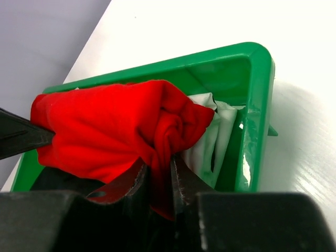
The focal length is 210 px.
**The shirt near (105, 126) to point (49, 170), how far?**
roughly 21.4 centimetres

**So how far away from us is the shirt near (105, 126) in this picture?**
roughly 13.4 centimetres

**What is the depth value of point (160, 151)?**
roughly 11.6 centimetres

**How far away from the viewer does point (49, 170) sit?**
roughly 29.3 centimetres

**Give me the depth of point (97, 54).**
roughly 39.1 centimetres

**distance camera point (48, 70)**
roughly 47.6 centimetres

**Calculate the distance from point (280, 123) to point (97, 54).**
roughly 34.7 centimetres

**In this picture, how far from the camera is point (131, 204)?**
roughly 6.4 centimetres

